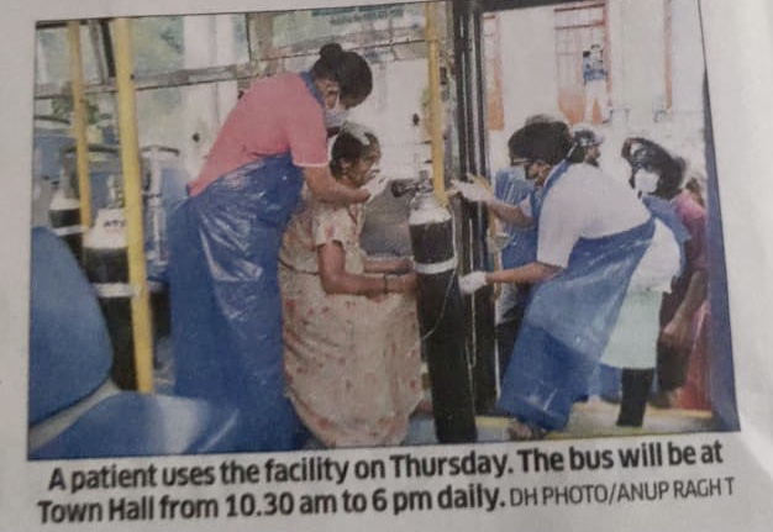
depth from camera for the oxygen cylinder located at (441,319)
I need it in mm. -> The estimated depth of the oxygen cylinder located at (441,319) from the camera is 4880 millimetres.
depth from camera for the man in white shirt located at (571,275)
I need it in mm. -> The estimated depth of the man in white shirt located at (571,275) from the camera is 4873 millimetres.
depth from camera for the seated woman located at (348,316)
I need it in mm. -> The estimated depth of the seated woman located at (348,316) from the camera is 4895 millimetres.
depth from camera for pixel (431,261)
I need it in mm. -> The estimated depth of pixel (431,261) from the camera is 4880 millimetres.
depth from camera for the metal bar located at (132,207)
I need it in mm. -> The estimated depth of the metal bar located at (132,207) from the camera is 4916 millimetres.
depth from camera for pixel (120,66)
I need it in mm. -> The estimated depth of pixel (120,66) from the camera is 4960 millimetres.
